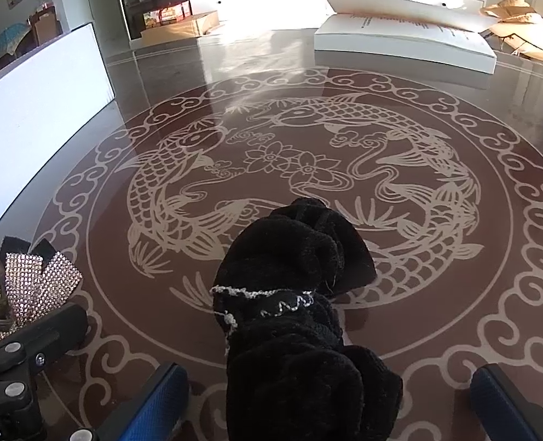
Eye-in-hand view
* **more distant: the point at (170, 35) or the point at (365, 406):** the point at (170, 35)
* **camera range to the point at (338, 255):** 11 centimetres
* **the point at (365, 406) to the point at (352, 45) dist:** 37 centimetres
